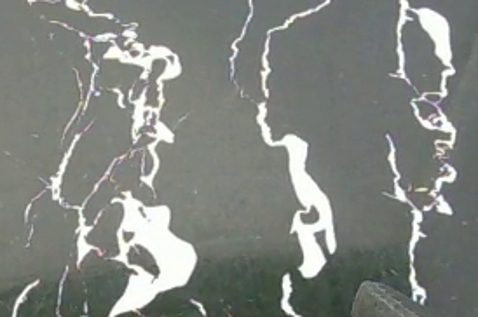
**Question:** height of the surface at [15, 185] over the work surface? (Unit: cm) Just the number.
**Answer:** 0.0

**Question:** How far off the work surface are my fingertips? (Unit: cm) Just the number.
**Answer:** 6.7

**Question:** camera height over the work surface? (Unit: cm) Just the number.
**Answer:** 20.7

